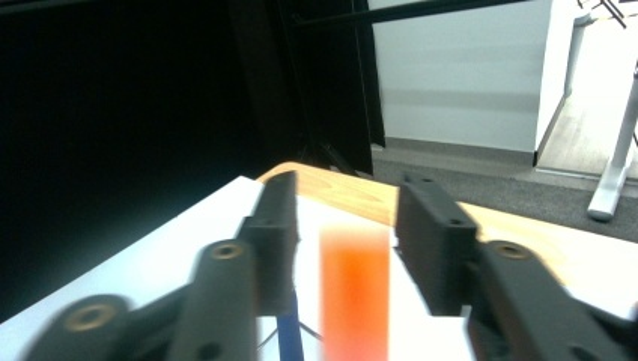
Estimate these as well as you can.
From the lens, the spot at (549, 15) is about 1.163 m away.
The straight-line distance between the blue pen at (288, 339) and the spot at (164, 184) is 1.059 m.
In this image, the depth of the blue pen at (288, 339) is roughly 0.153 m.
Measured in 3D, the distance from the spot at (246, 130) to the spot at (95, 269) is 0.937 m.
